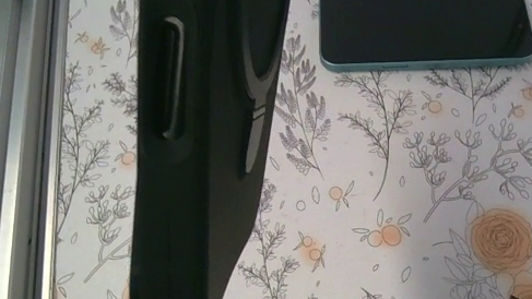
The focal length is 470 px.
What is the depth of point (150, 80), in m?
0.075
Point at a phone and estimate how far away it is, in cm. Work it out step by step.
Position in the image: (442, 25)
Edge pixels: (320, 30), (529, 22)
Span in the image = √((529 − 320)² + (30 − 22)²) = 209 px
True span ≈ 14.5 cm
Distance = focal length × true span ÷ span in the image = 470 × 14.5 ÷ 209 = 32.6 cm
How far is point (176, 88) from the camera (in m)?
0.075
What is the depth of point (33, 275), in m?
0.276
